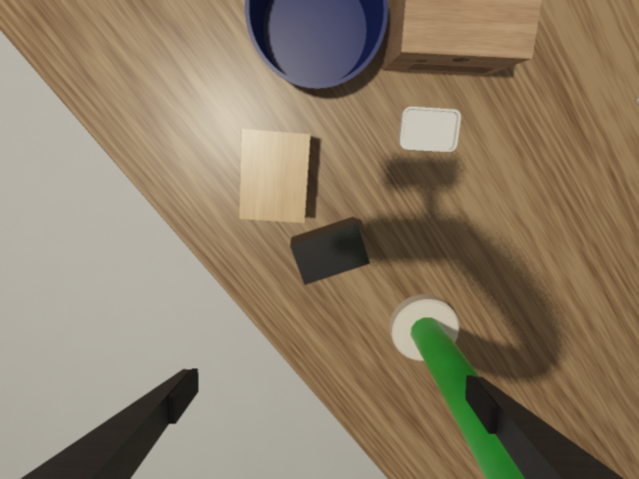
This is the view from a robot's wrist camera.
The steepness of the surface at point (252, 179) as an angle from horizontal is 0°.
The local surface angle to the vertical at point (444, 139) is 90°.
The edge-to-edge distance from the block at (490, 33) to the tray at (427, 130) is 39mm.
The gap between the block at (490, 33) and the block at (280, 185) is 111mm.
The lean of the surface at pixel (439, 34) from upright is 90°.
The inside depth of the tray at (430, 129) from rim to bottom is 8mm.
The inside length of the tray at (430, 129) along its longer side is 64mm.
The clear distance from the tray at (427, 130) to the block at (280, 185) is 107mm.
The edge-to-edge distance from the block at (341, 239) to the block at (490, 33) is 174mm.
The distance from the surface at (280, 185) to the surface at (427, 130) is 193mm.
